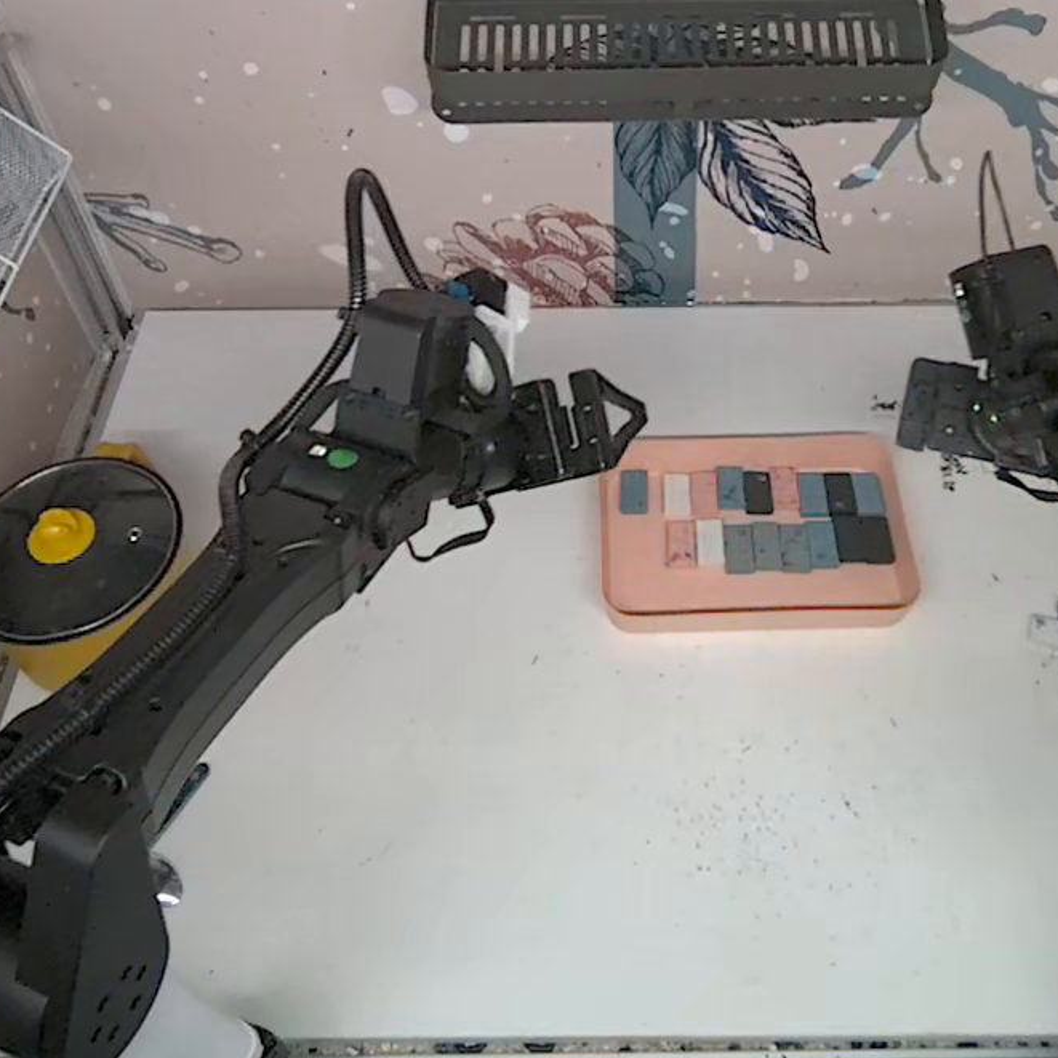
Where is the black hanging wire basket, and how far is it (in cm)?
(549, 44), 107.8 cm
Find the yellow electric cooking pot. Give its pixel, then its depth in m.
(53, 554), 0.882 m
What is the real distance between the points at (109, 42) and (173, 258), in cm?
25.8
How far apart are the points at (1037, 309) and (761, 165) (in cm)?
49.1
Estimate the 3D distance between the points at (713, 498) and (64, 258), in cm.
70.0
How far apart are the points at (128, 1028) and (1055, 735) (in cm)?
72.2
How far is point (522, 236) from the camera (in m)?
1.21
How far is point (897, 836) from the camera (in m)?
0.88
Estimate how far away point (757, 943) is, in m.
0.84
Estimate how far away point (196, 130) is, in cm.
109.6
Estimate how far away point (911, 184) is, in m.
1.17
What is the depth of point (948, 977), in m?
0.83
